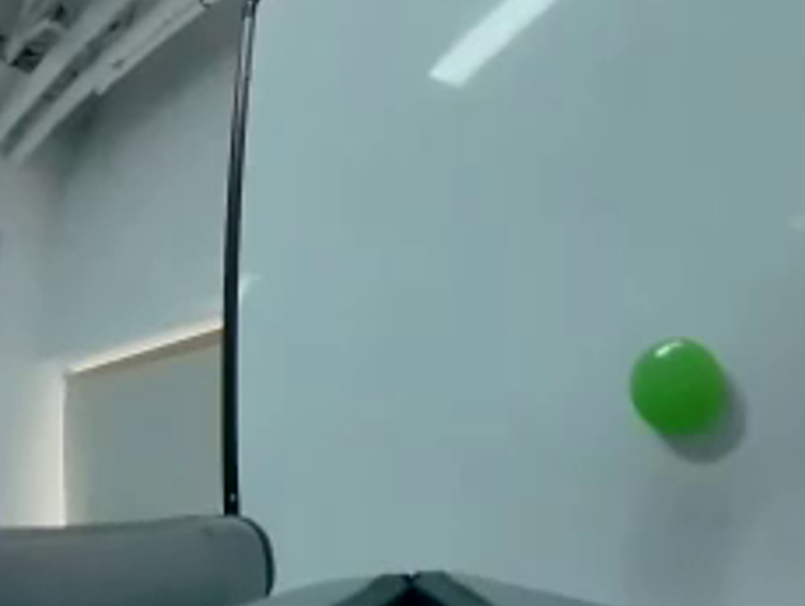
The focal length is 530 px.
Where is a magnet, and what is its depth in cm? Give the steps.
Position in the image: (684, 383)
Endpoints: (631, 388), (726, 388)
Size in pixels = 726 - 631 = 95 px
Actual size ≈ 2.9 cm
Depth = focal length * actual size / size in pixels = 530 * 2.9 / 95 = 16.2 cm
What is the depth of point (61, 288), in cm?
233.1
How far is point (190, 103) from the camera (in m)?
1.884
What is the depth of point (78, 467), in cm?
219.6
